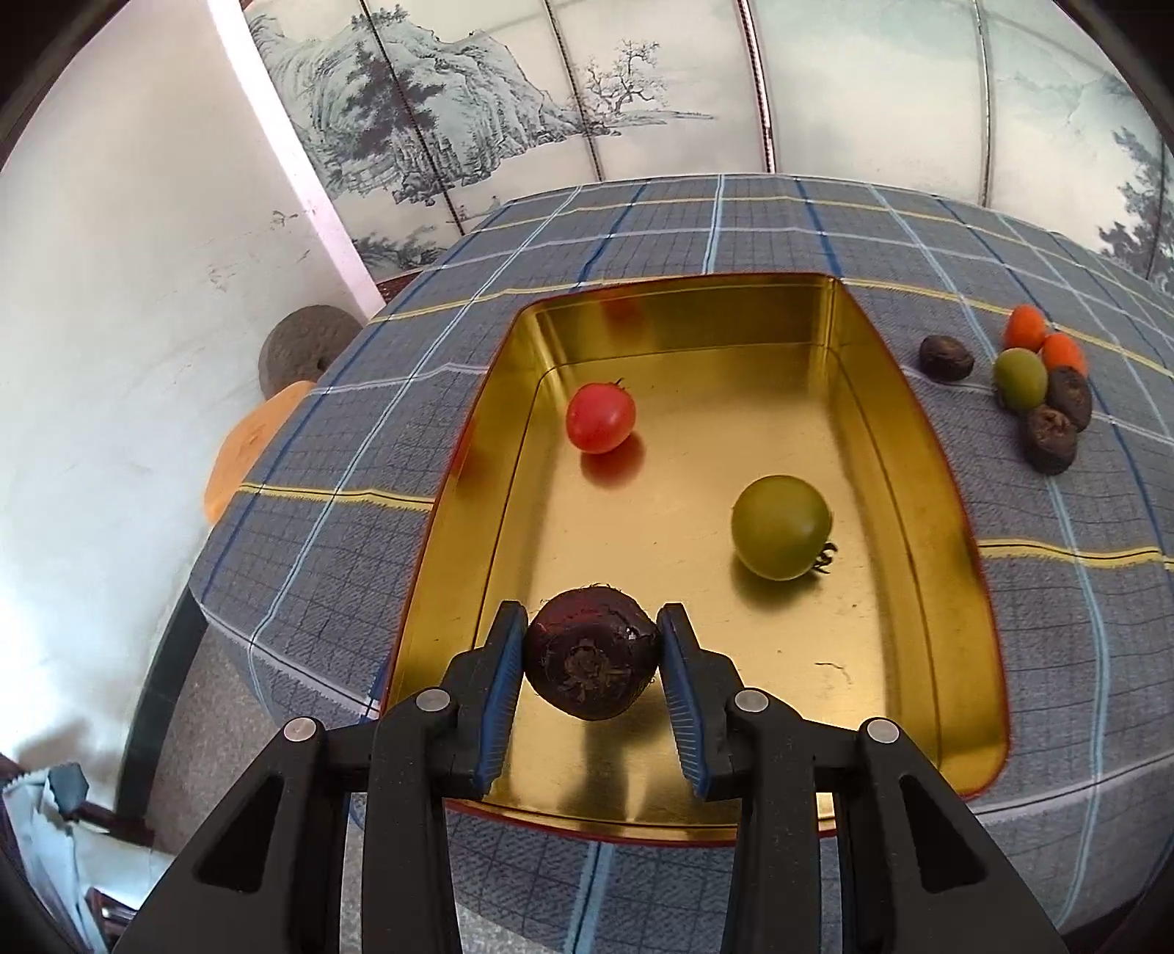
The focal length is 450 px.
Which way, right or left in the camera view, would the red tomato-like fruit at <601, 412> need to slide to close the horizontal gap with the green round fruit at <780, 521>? right
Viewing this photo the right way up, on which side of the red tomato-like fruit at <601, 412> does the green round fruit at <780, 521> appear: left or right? right
